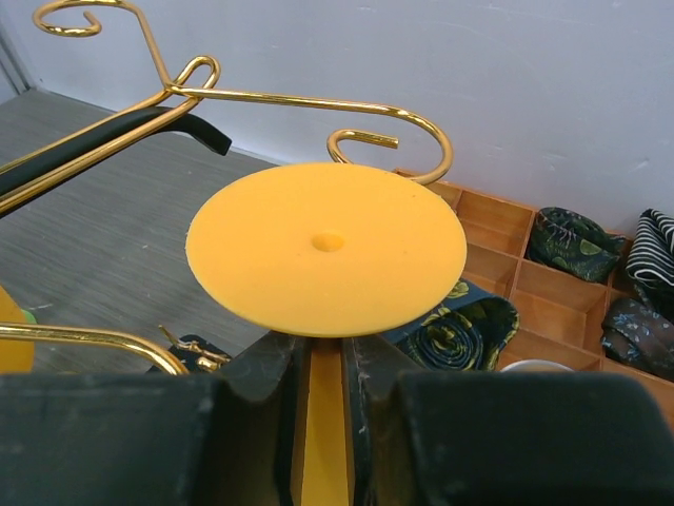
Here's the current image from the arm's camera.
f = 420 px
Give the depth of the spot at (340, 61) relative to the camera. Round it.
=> Roughly 0.48 m from the viewpoint.
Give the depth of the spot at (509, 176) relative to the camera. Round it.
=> Roughly 0.49 m from the viewpoint.
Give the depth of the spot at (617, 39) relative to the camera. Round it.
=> Roughly 0.35 m from the viewpoint.
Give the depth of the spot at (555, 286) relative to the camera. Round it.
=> Roughly 0.42 m from the viewpoint.
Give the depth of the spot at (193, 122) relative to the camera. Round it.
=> Roughly 0.20 m from the viewpoint.
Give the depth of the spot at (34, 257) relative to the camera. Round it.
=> Roughly 0.48 m from the viewpoint.
